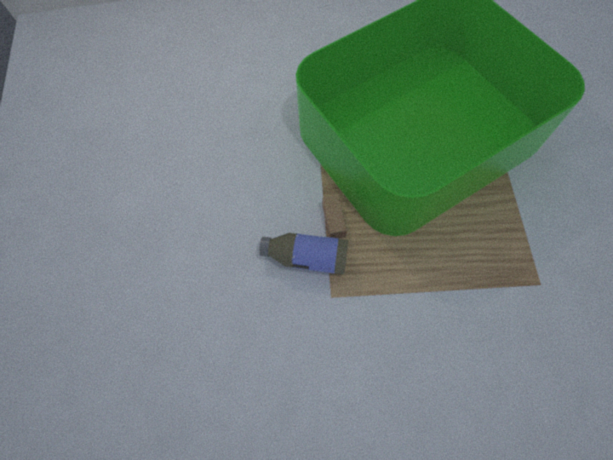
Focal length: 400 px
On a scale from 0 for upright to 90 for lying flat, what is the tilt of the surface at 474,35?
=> 0 degrees
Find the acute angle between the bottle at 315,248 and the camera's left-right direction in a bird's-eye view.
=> 9 degrees
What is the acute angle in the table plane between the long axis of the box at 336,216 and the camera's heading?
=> 6 degrees
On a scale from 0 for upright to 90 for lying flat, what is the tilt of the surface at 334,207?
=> 90 degrees
